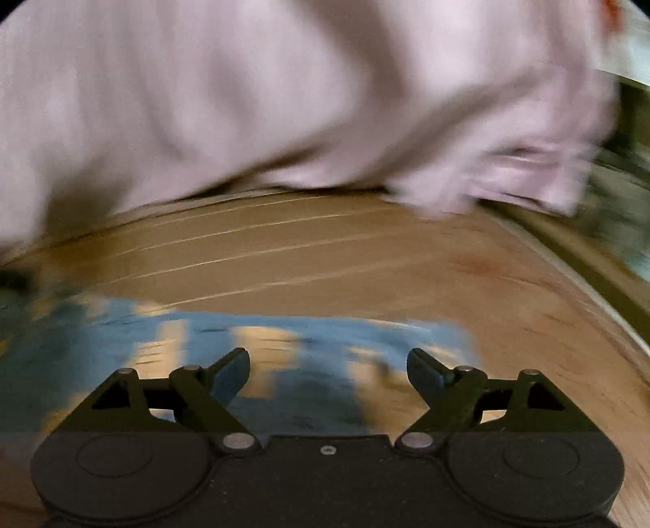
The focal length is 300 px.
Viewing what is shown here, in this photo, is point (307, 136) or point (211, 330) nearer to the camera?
point (211, 330)

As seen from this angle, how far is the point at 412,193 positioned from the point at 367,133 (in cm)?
11.2

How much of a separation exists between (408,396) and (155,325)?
0.695 ft

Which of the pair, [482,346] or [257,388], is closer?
[257,388]

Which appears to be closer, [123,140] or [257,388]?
[257,388]

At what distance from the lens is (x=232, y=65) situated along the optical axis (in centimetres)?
32.1

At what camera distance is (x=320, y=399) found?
0.19m

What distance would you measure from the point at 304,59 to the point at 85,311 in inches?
15.54

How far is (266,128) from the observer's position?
36.7 cm

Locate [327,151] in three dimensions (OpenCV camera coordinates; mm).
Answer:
(-1, -186, 406)

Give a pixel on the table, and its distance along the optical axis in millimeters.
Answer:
[325, 252], 321 millimeters

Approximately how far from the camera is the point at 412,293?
271 millimetres

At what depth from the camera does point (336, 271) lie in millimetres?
297

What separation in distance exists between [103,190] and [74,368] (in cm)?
34.1

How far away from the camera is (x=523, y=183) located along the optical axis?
384mm

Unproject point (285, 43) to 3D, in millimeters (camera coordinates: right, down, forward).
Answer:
(-56, -313, 305)

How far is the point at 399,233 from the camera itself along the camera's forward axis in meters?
0.36

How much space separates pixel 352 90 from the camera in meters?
0.33
